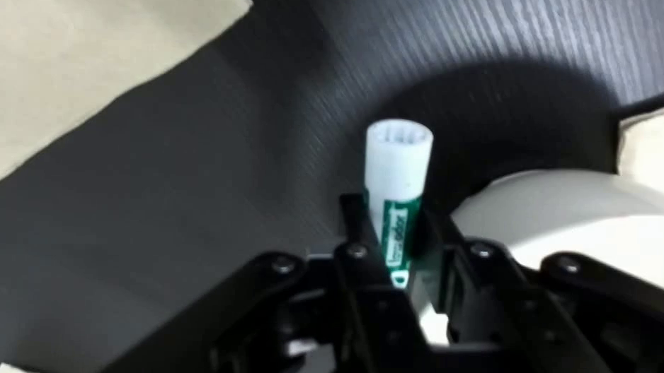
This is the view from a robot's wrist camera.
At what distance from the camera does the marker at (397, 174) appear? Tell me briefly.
In this image, the depth of the marker at (397, 174) is roughly 15.0 centimeters.

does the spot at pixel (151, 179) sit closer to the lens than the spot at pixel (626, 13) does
Nope.

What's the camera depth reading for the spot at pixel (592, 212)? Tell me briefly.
The spot at pixel (592, 212) sits 17.8 centimeters from the camera.

